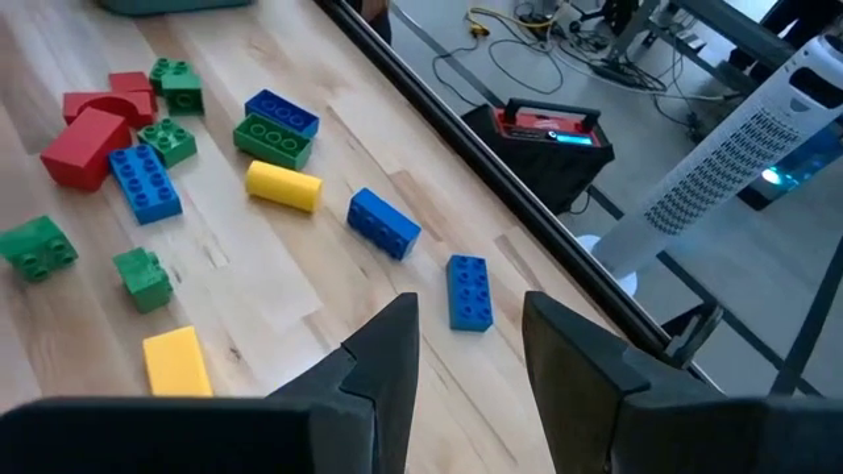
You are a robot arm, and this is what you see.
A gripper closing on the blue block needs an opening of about 3 cm.
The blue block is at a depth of 36 cm.
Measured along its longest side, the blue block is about 7 cm.
